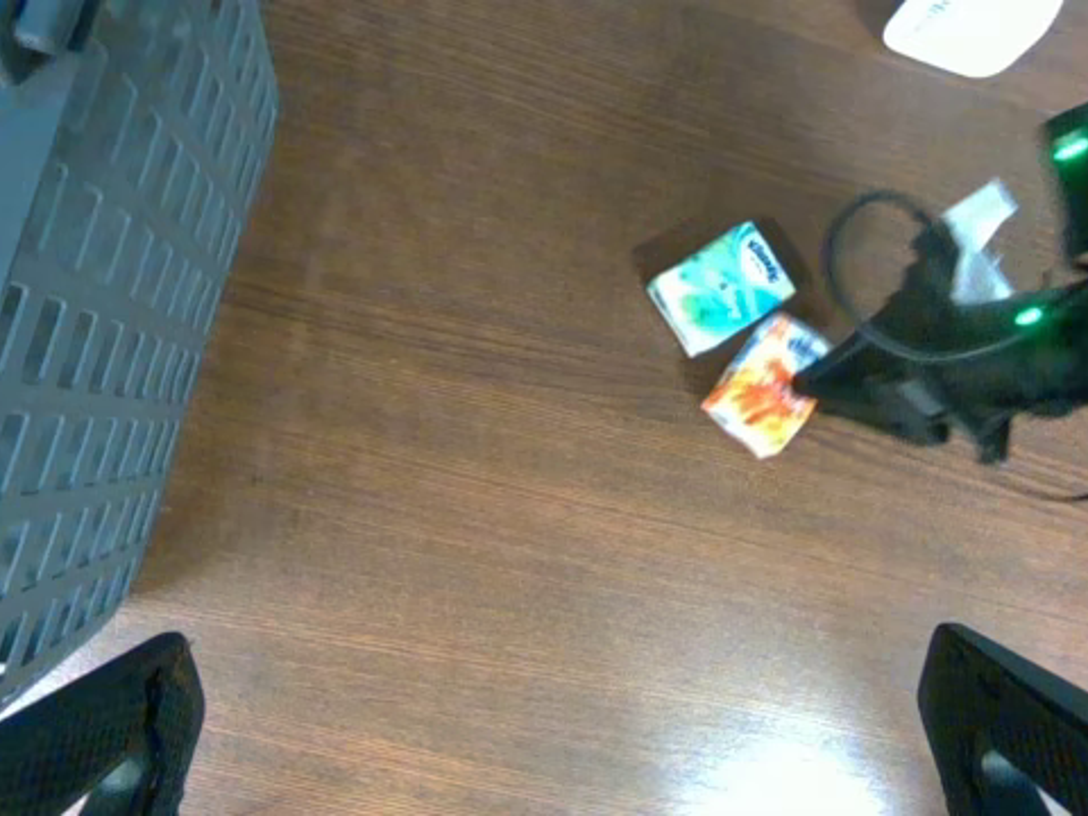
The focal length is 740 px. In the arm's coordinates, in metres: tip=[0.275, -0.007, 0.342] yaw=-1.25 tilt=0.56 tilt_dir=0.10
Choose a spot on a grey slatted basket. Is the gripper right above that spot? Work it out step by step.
Grey slatted basket: at (3, 508)
Where the gripper would land: (484, 514)
Offset right in the picture ≈ -0.162 m
Offset up in the picture ≈ 0.013 m
Picture right, in the arm's axes = (cos(yaw), sin(yaw)) = (cos(-1.25), sin(-1.25)) = (0.315, -0.949)
Picture up, in the arm's axes = (-sin(yaw), cos(yaw)) = (0.949, 0.315)
Move = offset right × picture right + offset up × picture up = -0.162 × (0.315, -0.949) + 0.013 × (0.949, 0.315) = (-0.039, 0.158) m
New position = tip + move = (0.275, -0.007) + (-0.039, 0.158) = (0.236, 0.151) m
Length of the move = √((-0.039)² + 0.158²) = 0.163 m
Lined up (within 0.02 m)? 0.163 ≥ 0.02, so no
